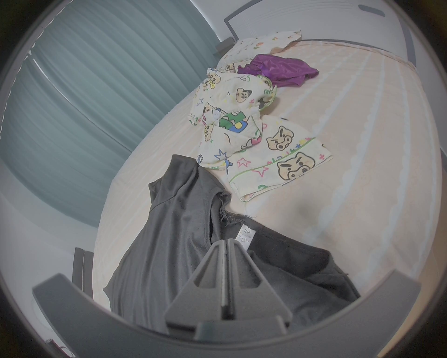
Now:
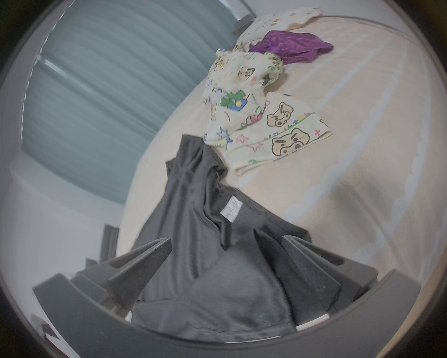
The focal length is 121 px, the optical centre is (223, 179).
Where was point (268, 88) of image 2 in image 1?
[263, 111]
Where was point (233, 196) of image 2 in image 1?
[244, 225]
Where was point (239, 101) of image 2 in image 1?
[238, 123]
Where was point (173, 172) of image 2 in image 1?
[160, 196]
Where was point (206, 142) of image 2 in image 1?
[201, 165]
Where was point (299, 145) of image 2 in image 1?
[306, 169]
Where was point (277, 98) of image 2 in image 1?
[276, 122]
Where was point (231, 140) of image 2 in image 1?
[231, 164]
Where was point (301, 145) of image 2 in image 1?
[308, 169]
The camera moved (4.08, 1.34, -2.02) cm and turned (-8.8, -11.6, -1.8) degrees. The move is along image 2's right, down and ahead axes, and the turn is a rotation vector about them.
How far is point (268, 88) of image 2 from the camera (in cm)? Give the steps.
In image 1: (263, 111)
Lens distortion: too large to triangulate
Estimated depth ~ 22.2 cm
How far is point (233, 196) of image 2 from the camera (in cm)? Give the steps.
In image 1: (244, 225)
Lens distortion: small
With the camera's turn undone = (244, 225) rotated by (8.8, 11.6, 1.8) degrees = (268, 208)
Shift in x = 268 - 233 = 35 px
Pixels from centre = 268 - 223 = 45 px
Depth = (focal length * move right - pixels from centre * move ahead) / shift = (121 * 4.08 - 45 * (-2.02)) / 35 = (493.68 - (-90.9)) / 35 = 584.58 / 35 = 16.7 cm
